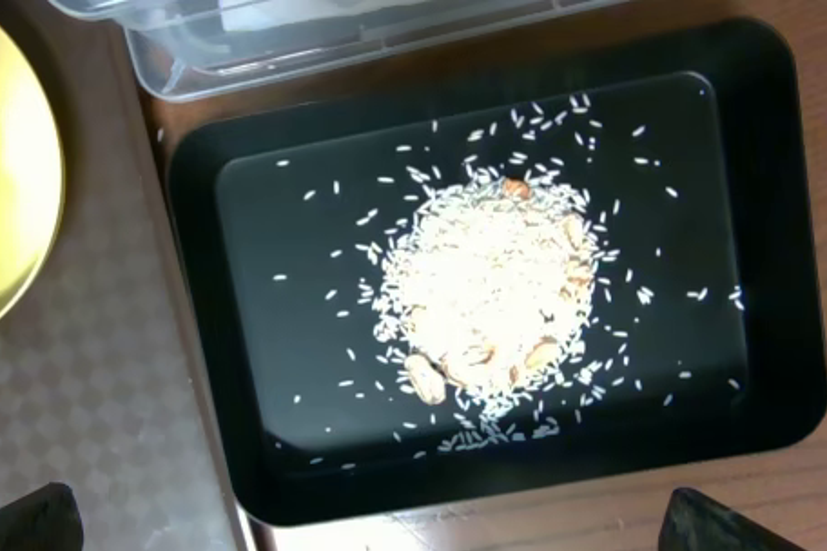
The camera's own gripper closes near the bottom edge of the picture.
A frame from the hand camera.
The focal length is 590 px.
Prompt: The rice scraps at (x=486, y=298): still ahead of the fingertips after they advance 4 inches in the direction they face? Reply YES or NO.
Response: YES

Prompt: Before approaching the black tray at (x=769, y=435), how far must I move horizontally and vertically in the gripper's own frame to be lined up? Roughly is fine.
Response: 7 inches right / 4 inches down

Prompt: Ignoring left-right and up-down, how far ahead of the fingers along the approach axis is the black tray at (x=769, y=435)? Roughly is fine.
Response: Around 6 inches

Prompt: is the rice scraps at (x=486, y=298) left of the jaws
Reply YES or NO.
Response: NO

